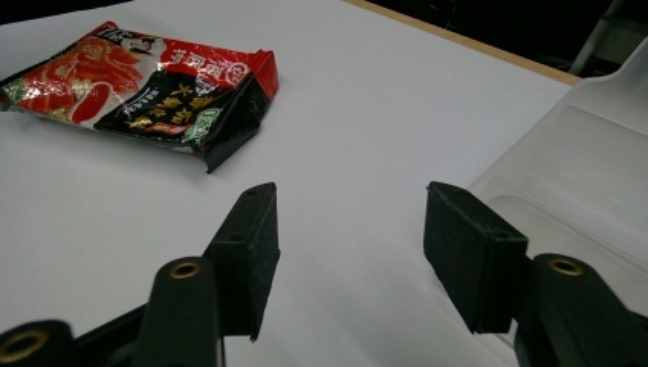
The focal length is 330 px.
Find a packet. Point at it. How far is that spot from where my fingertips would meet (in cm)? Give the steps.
Where the fingertips would meet: at (349, 208), depth: about 11.2 cm
Packet: at (144, 78), depth: about 30.0 cm
Forward = object depth - fingertip depth = 30.0 - 11.2 = 18.8 cm
Right of the fingertips: about -17.1 cm
Down from the fingertips: about -10.4 cm
Distance = sqrt(forward^2 + right^2 + down^2) = sqrt(18.8^2 + (-17.1)^2 + (-10.4)^2) = 27.5 cm
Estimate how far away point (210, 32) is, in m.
0.42
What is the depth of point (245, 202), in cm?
9.3
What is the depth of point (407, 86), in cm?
34.3
